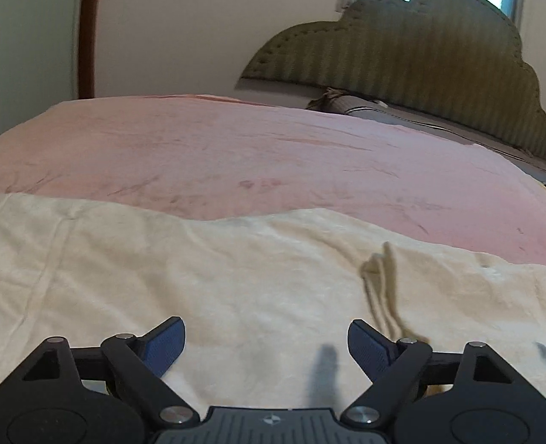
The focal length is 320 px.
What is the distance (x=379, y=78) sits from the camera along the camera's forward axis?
54.45 inches

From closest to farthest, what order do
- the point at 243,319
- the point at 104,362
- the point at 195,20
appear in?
the point at 104,362
the point at 243,319
the point at 195,20

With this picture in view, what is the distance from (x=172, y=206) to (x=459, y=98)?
1.75m

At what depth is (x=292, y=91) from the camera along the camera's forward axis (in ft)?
4.71

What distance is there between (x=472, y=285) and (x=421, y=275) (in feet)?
0.18

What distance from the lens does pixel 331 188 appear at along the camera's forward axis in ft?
1.19

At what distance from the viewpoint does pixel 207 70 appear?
4.496 ft

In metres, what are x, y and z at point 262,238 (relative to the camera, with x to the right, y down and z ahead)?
(-0.008, 0.012, 0.234)

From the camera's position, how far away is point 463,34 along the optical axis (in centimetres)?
124.5

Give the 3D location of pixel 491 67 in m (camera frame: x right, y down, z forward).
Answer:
(1.235, -0.913, 1.336)

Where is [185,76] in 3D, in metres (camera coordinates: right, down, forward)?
(-0.416, -0.706, 1.373)

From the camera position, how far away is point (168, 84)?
1387mm

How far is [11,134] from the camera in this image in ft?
1.24

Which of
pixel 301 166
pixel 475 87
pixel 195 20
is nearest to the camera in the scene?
pixel 301 166

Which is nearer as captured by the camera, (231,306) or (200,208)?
(231,306)

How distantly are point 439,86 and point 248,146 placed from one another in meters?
1.47

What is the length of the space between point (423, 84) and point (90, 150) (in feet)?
5.20

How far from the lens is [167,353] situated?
0.404ft

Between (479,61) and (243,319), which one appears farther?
(479,61)

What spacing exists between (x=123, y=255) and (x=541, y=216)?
2.264 feet

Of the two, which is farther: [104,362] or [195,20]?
[195,20]

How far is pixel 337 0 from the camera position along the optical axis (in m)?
1.22

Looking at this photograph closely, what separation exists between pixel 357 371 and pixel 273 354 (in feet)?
0.16
